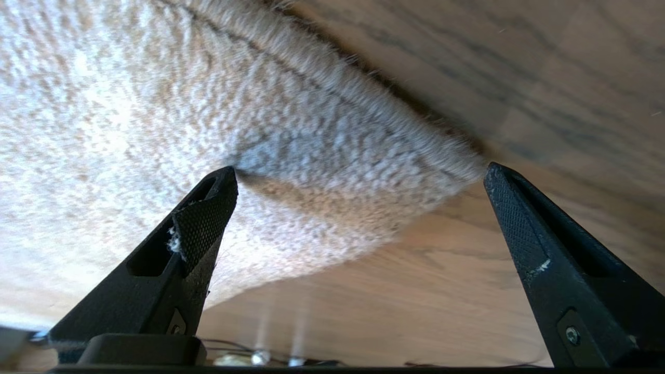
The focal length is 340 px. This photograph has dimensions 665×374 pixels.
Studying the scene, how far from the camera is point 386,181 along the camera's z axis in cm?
13.1

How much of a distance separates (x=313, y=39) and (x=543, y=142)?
96 millimetres

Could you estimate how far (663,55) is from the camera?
0.094m

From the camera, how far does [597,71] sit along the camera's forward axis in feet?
0.328

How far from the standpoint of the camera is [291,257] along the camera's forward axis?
199mm

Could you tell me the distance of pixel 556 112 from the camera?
115 mm

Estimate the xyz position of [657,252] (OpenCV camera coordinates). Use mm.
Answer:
(200, 36, 205)

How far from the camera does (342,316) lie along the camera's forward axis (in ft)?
1.249

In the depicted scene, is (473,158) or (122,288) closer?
(122,288)

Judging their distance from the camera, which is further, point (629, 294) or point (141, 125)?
point (141, 125)

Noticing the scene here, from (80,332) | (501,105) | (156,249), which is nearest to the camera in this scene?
(80,332)

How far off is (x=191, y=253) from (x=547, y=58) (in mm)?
114

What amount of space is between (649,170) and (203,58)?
0.177 meters

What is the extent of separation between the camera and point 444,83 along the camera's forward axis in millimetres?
107

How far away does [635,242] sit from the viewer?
19.5cm

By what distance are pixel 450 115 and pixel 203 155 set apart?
93mm

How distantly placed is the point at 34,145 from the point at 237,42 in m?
0.115

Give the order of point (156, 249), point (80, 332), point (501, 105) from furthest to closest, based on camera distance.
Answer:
1. point (501, 105)
2. point (156, 249)
3. point (80, 332)

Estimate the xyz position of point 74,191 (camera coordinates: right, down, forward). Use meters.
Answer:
(-0.135, -0.001, 0.174)

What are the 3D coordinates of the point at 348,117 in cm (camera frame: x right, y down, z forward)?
(0.5, -2.5, 10.9)

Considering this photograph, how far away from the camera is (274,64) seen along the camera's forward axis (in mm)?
96

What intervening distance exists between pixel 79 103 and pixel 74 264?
0.232 metres

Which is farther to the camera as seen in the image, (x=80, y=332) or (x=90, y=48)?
(x=90, y=48)
